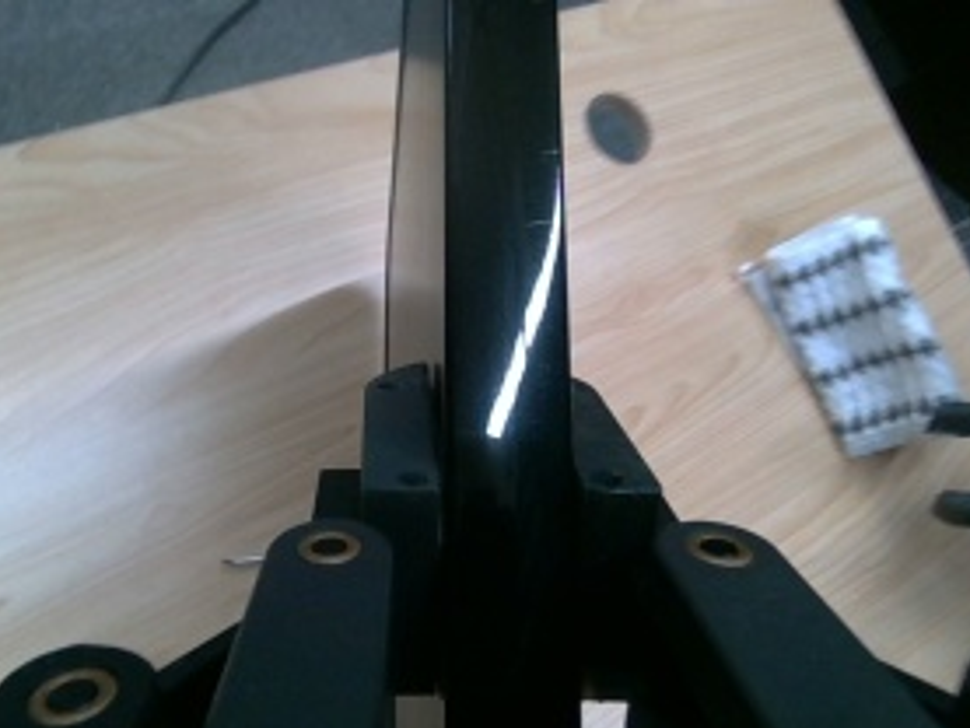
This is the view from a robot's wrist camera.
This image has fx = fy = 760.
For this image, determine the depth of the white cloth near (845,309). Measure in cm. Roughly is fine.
It's 47 cm away.
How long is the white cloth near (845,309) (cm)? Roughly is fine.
It comes to about 14 cm.
